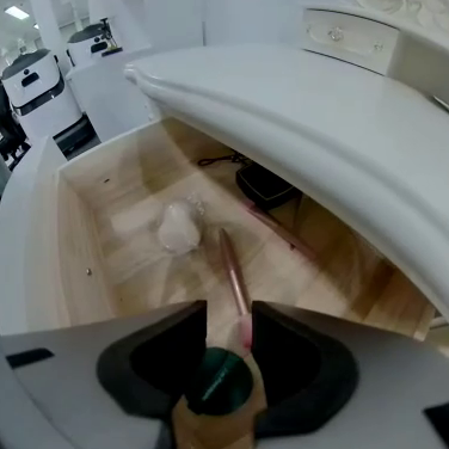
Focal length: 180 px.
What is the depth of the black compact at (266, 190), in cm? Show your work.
Physical size ≈ 7.4 cm
Edges: (237, 171), (285, 203)
Size in the image = √((285 − 237)² + (203 − 171)²) = 58 px
Distance = focal length × physical size / size in the image = 180 × 7.4 / 58 = 23.0 cm
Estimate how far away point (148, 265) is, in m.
0.18
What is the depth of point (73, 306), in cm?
9.1
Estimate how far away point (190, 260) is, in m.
0.18
